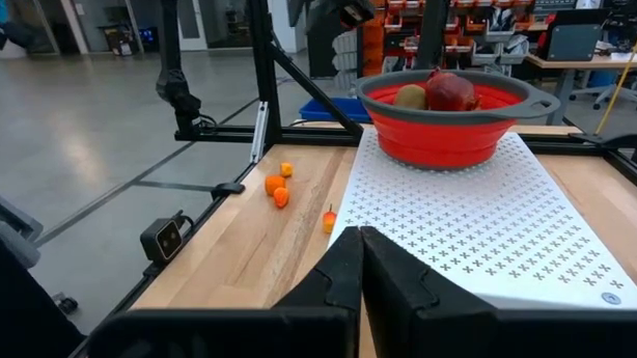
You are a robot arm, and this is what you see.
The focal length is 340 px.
Which of these is closer to the viewer: the spot at [330, 259] or the spot at [17, 118]?
The spot at [330, 259]
Work out whether the spot at [245, 117] or the spot at [31, 90] is the more distant one.
The spot at [31, 90]
Where along the depth axis is the spot at [608, 179], counting from the camera?
0.61 meters
Report the depth value at the spot at [256, 301].
0.40 meters
What distance separates the spot at [215, 32] from the camera?
6.66 meters
Between the spot at [256, 301] and the spot at [215, 32], how far is it?
7.22 meters
